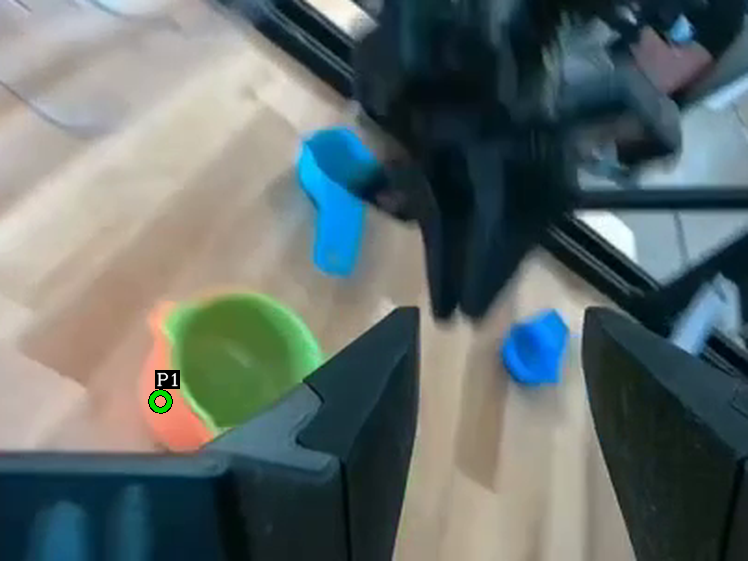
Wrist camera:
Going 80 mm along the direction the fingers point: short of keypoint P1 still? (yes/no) yes
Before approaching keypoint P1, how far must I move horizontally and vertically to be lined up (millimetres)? left: 152, down: 119
